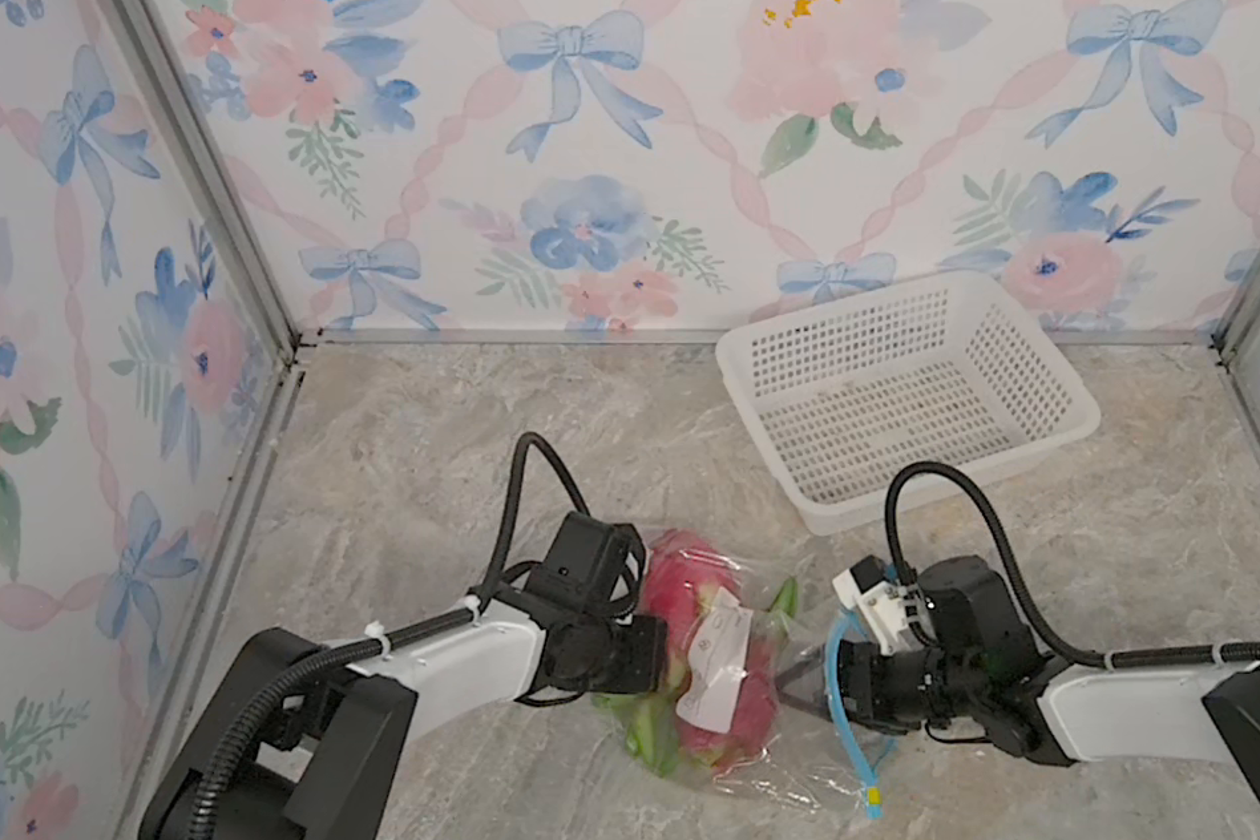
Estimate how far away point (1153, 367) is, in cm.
120.7
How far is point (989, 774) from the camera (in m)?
0.89
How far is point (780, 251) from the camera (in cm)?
117.0
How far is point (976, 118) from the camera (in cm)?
104.0
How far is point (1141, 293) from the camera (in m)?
1.22
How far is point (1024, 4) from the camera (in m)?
0.94
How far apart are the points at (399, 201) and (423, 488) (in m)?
0.32
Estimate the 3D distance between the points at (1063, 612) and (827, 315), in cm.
40.3
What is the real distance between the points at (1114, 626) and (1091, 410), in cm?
22.0
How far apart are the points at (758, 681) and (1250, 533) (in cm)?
58.3
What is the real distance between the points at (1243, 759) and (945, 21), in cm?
72.1
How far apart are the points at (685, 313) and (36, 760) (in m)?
0.79
